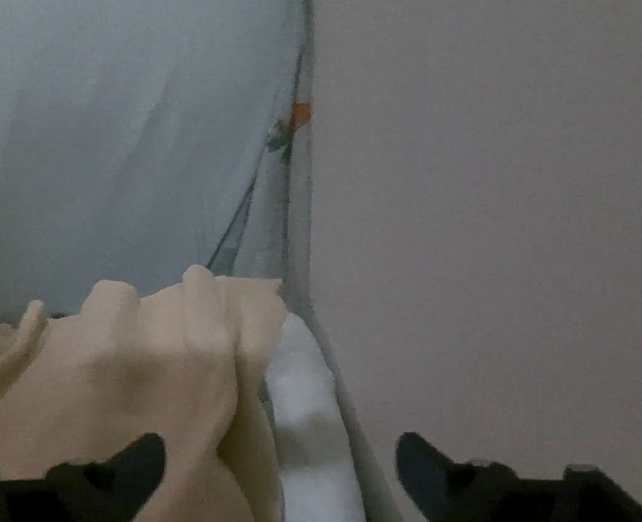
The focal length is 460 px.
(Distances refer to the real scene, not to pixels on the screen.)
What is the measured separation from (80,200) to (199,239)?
0.097m

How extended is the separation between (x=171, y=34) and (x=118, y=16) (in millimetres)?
39

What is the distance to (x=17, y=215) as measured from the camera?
26.8 cm

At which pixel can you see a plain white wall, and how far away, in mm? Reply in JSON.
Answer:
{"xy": [554, 206], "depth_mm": 160}

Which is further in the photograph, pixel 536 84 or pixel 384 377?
pixel 384 377

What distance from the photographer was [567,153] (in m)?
0.151

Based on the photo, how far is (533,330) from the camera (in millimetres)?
175

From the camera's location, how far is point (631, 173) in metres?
0.127

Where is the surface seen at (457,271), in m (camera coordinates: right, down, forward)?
(0.067, 0.004, 0.217)

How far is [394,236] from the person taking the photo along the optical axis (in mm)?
264

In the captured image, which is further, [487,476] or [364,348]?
[364,348]

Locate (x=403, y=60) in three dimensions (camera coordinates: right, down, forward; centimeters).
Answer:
(4.6, -11.0, 23.0)

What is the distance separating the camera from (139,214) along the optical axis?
12.46 inches

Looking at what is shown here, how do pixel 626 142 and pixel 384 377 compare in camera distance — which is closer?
pixel 626 142

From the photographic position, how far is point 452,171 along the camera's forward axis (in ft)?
0.695

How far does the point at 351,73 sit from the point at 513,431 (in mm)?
227

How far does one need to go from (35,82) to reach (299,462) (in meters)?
0.292

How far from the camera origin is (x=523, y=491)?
74 millimetres
